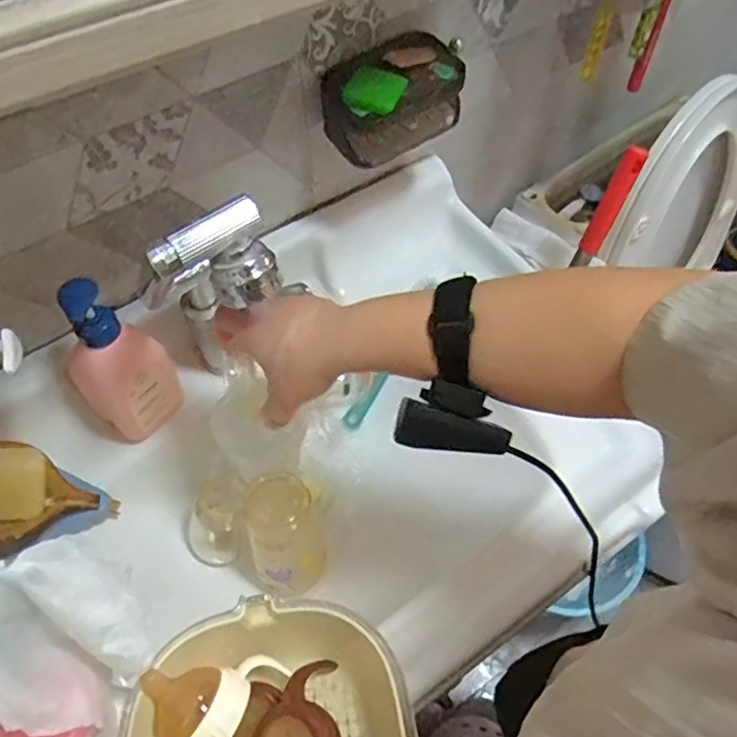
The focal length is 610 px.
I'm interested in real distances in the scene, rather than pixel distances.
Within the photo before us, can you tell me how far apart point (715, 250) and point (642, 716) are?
1.120 m

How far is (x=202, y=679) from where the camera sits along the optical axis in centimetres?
44.7

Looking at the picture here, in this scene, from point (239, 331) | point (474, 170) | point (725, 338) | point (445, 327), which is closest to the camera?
point (725, 338)

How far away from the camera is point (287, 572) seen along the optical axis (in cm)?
61.5

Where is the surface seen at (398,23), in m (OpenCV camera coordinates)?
(0.030, -0.339, 0.599)

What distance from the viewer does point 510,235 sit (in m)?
0.927

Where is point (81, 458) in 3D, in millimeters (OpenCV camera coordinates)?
(-301, 95, 638)

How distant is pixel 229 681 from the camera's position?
0.447m

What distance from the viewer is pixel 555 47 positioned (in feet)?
2.497

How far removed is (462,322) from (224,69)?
33.5cm

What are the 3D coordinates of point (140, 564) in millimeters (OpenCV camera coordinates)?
(-241, 207, 644)

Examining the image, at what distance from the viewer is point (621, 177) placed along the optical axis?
0.694m

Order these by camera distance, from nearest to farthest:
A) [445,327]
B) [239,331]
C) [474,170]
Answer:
1. [445,327]
2. [239,331]
3. [474,170]

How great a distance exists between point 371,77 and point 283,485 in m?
0.402

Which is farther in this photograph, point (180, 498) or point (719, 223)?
point (719, 223)

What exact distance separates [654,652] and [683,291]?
0.170 m

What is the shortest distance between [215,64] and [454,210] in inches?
13.95

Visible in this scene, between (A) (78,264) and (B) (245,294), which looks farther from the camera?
(A) (78,264)

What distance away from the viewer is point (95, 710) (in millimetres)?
380

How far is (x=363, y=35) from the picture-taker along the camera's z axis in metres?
0.585

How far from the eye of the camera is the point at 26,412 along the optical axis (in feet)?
2.000

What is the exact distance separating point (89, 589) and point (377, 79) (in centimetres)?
49.0
